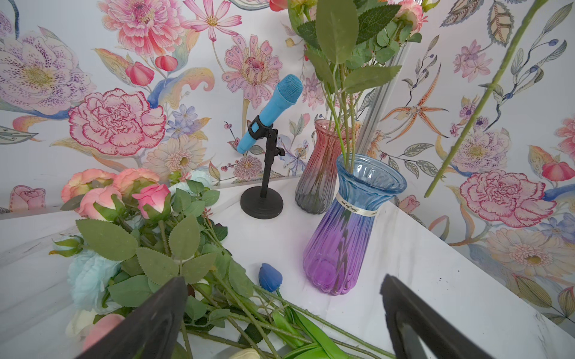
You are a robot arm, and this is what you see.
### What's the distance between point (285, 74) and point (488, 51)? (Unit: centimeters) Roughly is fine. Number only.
51

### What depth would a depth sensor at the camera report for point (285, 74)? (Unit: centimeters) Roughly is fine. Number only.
53

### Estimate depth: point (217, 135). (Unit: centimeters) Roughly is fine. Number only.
52

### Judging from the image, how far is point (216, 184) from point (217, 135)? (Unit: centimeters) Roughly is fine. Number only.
14

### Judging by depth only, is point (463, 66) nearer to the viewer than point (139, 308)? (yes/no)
No

